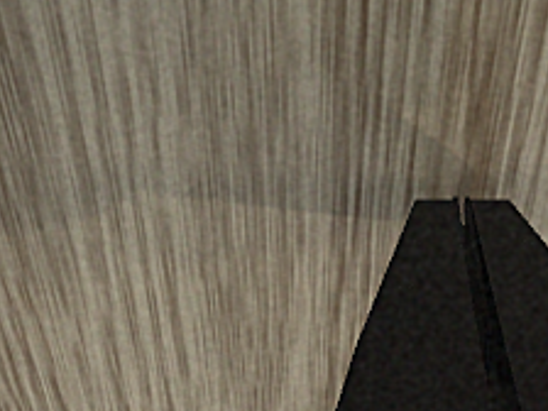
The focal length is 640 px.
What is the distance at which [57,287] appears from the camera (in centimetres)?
13.5

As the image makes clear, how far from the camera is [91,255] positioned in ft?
0.422

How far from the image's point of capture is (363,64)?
0.096 m

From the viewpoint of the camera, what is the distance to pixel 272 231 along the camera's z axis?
119 mm

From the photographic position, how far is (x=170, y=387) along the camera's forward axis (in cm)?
14.9

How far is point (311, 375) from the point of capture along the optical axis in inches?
5.56

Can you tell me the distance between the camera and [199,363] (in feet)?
0.470
